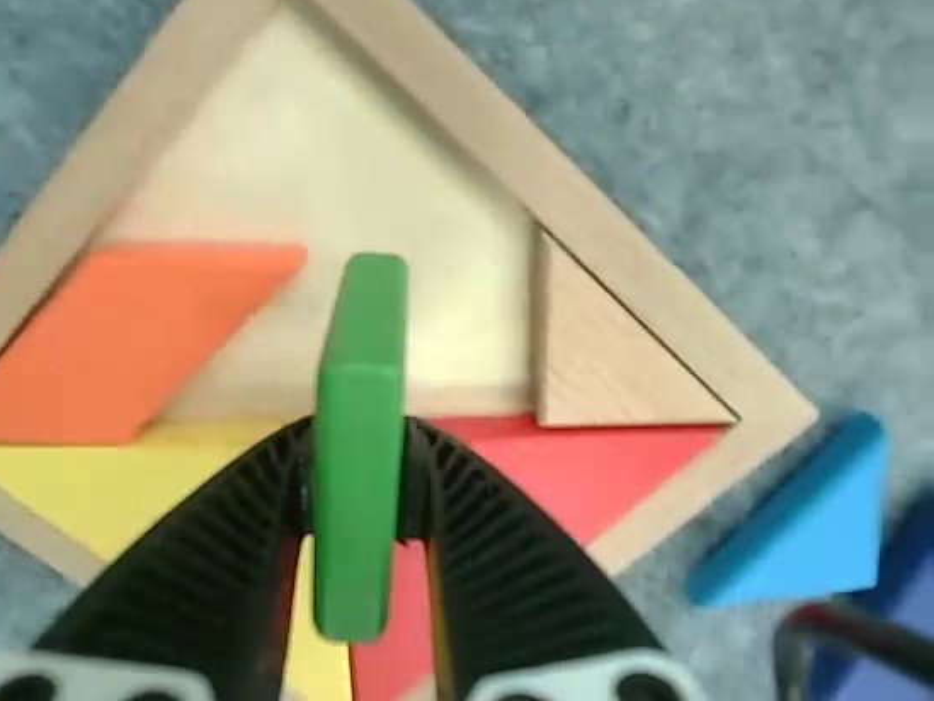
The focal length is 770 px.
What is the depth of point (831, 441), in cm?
14.3
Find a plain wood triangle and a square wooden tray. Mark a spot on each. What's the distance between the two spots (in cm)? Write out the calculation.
Plain wood triangle: pixel (601, 353), depth ≈ 13.0 cm
Square wooden tray: pixel (518, 157), depth ≈ 12.0 cm
Offset in the image plane ≈ 3.5 cm
Depth offset = 13.0 - 12.0 = 1.0 cm
Total distance = √(offset in the image plane² + depth offset²) = √(3.5² + 1.0²) = 3.6 cm
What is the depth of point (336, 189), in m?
0.13
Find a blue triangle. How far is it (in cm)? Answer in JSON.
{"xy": [805, 524], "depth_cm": 14.2}
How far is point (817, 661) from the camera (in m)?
0.16
